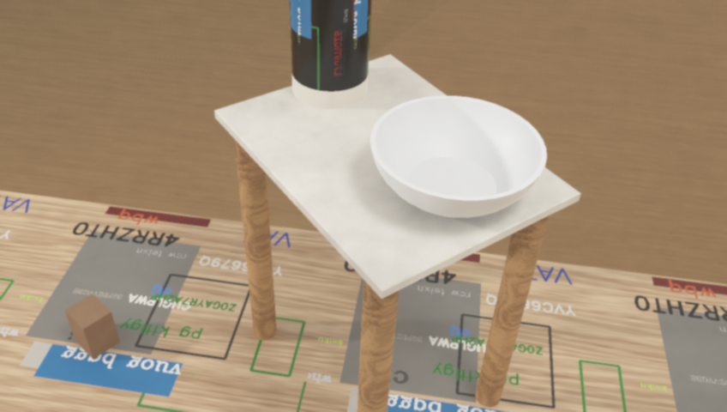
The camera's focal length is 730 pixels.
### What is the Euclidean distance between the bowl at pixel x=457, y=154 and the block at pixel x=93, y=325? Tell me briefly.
Somewhere around 36.0cm.

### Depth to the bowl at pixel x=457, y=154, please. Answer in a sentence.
The depth is 50.2cm.

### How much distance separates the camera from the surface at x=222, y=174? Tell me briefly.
Somewhere near 208.8cm.

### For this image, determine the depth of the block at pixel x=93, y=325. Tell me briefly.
64.3cm or so.

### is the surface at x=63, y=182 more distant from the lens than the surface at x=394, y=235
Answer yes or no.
yes

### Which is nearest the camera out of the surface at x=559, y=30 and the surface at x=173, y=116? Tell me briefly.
Should be the surface at x=173, y=116.

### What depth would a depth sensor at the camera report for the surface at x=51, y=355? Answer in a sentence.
It's about 66.5cm away.

